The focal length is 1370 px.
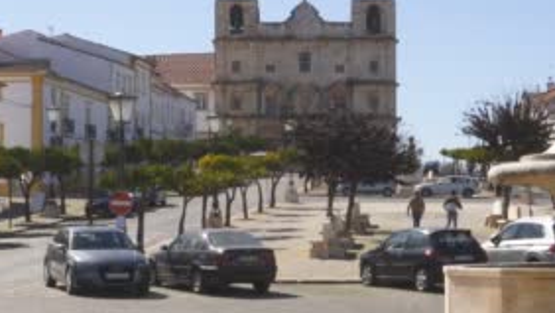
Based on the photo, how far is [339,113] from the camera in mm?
48056

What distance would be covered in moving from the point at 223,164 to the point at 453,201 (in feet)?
37.7

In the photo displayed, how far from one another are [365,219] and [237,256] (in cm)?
2306

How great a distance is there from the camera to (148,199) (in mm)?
64918

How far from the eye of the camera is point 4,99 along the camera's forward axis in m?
73.8

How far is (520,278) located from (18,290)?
1524 cm

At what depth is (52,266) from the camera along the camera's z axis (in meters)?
26.6

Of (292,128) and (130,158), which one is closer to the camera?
(292,128)

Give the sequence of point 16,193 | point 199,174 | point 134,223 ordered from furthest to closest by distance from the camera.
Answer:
point 16,193 → point 134,223 → point 199,174

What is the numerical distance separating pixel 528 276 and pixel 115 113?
21.5m

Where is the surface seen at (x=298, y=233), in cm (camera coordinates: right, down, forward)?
(71, 263, 4700)

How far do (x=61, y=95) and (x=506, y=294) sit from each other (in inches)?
2653

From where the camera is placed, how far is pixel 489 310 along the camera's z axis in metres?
12.3

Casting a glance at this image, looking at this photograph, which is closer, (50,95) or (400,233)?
(400,233)

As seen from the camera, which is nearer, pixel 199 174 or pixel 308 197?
pixel 199 174

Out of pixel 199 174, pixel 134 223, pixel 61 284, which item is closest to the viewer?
pixel 61 284

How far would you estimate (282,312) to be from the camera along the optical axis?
68.7ft

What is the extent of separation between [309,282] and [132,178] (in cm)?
1589

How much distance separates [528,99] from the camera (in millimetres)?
48592

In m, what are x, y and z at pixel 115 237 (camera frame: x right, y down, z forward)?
(-3.14, 1.56, 26.71)

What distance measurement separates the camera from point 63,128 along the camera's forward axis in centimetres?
7719

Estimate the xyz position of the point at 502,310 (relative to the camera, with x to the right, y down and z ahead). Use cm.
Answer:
(201, 137, 1218)

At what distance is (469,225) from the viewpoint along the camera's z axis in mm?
49487
